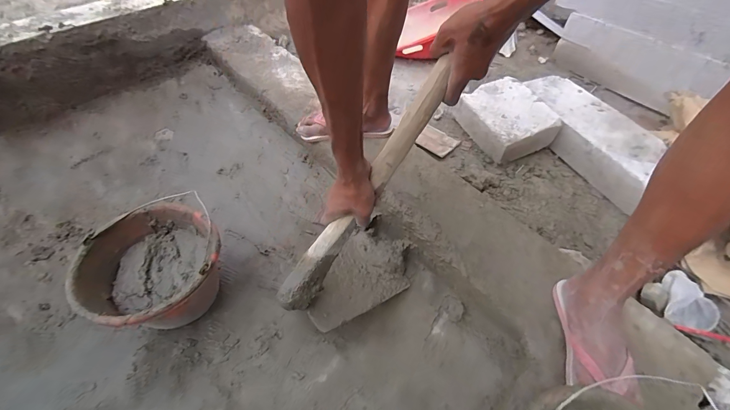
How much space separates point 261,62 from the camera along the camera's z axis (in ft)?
3.531

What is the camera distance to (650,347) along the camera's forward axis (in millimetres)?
555

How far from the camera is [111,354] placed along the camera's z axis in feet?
2.016

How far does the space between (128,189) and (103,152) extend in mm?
197

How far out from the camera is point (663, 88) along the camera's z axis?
1.032 m

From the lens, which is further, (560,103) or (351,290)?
(560,103)

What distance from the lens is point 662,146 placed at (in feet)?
2.788

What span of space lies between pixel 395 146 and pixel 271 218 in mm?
450

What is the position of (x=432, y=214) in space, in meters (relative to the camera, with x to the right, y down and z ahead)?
(0.146, 0.020, 0.703)

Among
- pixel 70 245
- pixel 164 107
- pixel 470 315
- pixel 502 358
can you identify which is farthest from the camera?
pixel 164 107

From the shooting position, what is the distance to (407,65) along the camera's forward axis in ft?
4.127

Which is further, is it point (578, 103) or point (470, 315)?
point (578, 103)

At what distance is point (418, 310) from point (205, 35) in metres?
1.159

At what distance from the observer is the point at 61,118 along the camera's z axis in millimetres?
997

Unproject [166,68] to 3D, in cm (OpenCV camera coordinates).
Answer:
(-68.4, -47.2, 111.8)

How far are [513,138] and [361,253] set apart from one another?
0.519m

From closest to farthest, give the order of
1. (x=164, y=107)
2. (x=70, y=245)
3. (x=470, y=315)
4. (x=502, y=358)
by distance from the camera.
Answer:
(x=502, y=358) < (x=470, y=315) < (x=70, y=245) < (x=164, y=107)

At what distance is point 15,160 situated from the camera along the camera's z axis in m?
0.899

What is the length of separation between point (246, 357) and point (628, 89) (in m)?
1.414

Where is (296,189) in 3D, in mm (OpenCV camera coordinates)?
(-183, -41, 864)

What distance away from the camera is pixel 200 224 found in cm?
62.2

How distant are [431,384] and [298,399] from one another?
0.794 feet

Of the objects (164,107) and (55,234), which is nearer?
(55,234)
